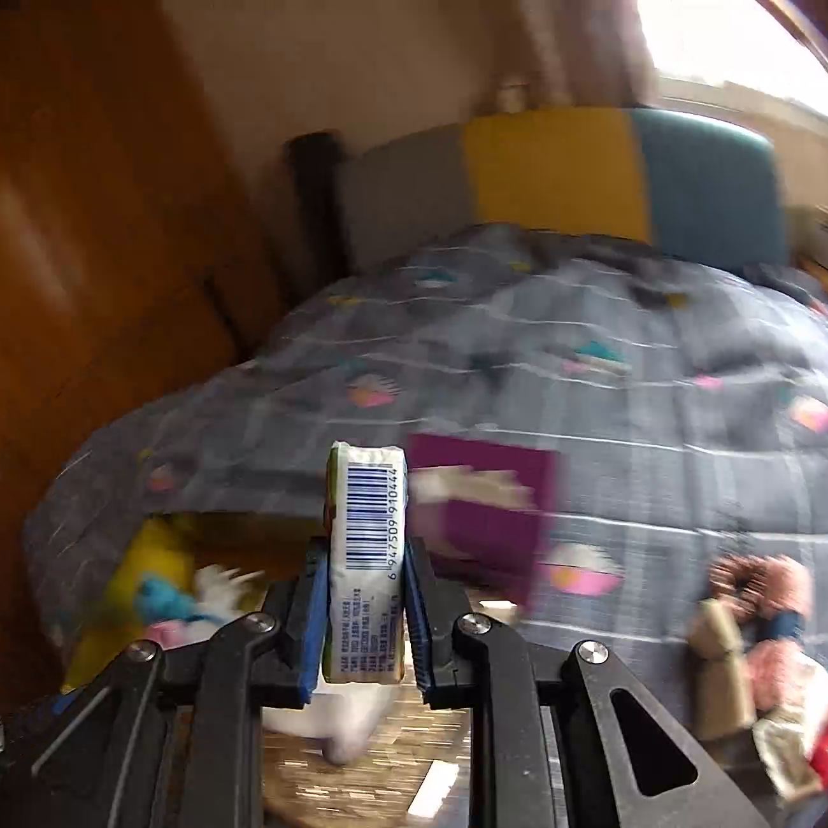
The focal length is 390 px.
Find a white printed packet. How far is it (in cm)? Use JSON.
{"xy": [365, 507], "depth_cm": 10.6}
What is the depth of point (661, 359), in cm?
41.5
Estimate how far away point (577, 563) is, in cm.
28.8
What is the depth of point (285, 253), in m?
1.363
